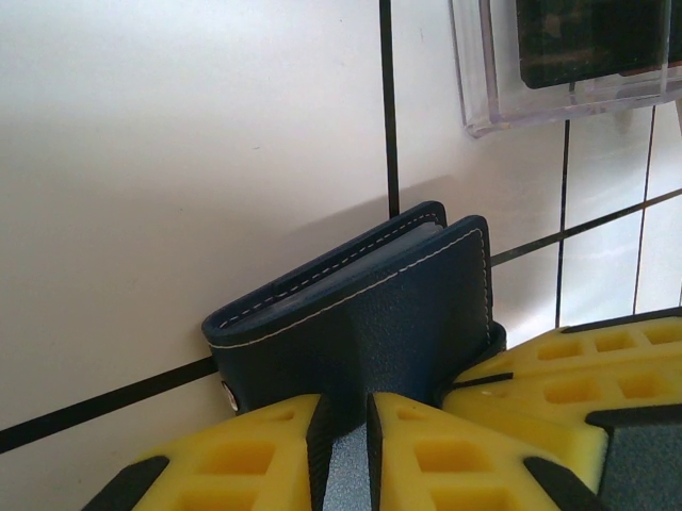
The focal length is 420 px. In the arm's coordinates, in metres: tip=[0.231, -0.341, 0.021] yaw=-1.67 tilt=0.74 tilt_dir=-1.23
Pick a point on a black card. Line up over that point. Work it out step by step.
Black card: at (591, 43)
Where the gripper would land: (342, 409)
Offset right in the image: about 0.079 m
Offset up in the image: about 0.089 m
Image right, in the arm's axes = (cos(yaw), sin(yaw)) = (cos(-1.67), sin(-1.67)) = (-0.099, -0.995)
Image up, in the arm's axes = (-sin(yaw), cos(yaw)) = (0.995, -0.099)
Move = offset right * image right + offset up * image up = 0.079 * (-0.099, -0.995) + 0.089 * (0.995, -0.099) = (0.081, -0.087) m
New position = tip + move = (0.231, -0.341) + (0.081, -0.087) = (0.312, -0.428) m
Length of the move = sqrt(0.081^2 + (-0.087)^2) = 0.119 m
Already lined up (within 0.02 m)? 0.119 >= 0.02, so no
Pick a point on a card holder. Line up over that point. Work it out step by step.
Card holder: at (373, 309)
Where the gripper would land: (342, 409)
Offset right in the image: about 0.007 m
Offset up in the image: about 0.022 m
Image right, in the arm's axes = (cos(yaw), sin(yaw)) = (cos(-1.67), sin(-1.67)) = (-0.099, -0.995)
Image up, in the arm's axes = (-sin(yaw), cos(yaw)) = (0.995, -0.099)
Move = offset right * image right + offset up * image up = 0.007 * (-0.099, -0.995) + 0.022 * (0.995, -0.099) = (0.021, -0.009) m
New position = tip + move = (0.231, -0.341) + (0.021, -0.009) = (0.252, -0.350) m
Length of the move = sqrt(0.021^2 + (-0.009)^2) = 0.023 m
Already lined up (within 0.02 m)? 0.023 >= 0.02, so no
